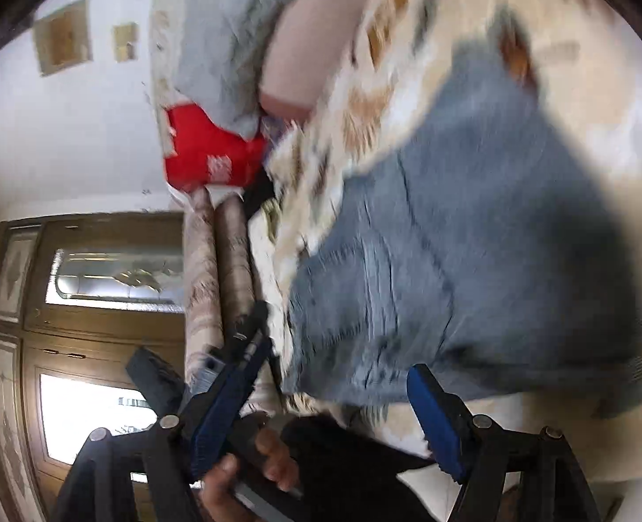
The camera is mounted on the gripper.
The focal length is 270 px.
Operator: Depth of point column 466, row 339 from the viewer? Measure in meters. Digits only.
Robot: 0.136
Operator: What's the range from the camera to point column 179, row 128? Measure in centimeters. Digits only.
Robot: 73.9
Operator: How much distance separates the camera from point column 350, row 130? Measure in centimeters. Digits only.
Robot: 37.5
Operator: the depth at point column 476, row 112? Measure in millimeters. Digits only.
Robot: 133
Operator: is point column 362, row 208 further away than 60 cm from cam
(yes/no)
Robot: No.
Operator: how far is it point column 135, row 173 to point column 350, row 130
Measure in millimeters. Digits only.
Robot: 1364
